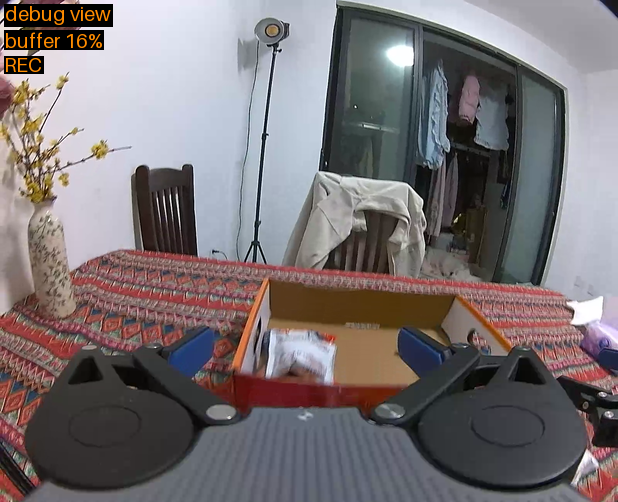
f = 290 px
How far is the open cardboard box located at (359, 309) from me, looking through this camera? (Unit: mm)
Around 456mm.
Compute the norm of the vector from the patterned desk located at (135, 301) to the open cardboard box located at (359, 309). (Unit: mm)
I get 387mm.
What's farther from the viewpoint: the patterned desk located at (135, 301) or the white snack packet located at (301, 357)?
Farther: the patterned desk
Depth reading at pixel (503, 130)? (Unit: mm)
About 2401mm from the camera.
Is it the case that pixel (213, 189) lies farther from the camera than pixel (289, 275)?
Yes
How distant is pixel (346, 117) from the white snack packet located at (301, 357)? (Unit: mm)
It's about 1978mm.
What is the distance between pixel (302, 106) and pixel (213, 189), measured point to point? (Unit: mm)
Just about 847mm.
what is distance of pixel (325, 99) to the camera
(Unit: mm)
I'd estimate 1750mm.
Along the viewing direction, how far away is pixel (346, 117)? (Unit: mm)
Estimated at 1892mm.
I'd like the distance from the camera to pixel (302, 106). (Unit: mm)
1719mm.
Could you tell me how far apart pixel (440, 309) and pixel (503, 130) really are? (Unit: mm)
Somewhere around 3118mm.
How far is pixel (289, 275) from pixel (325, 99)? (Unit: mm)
Approximately 1575mm.
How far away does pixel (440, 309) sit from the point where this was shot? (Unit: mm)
It's roughly 457mm from the lens.
